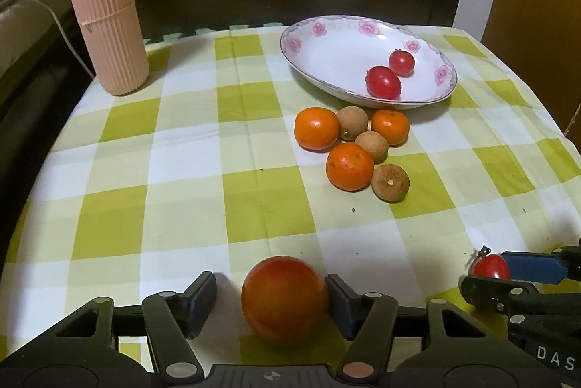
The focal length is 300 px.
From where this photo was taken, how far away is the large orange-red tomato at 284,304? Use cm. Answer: approx. 11.8 cm
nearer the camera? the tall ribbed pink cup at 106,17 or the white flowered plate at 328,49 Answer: the tall ribbed pink cup
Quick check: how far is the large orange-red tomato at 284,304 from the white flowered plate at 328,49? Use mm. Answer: approx. 282 mm
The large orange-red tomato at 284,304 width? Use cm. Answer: approx. 3.8 cm
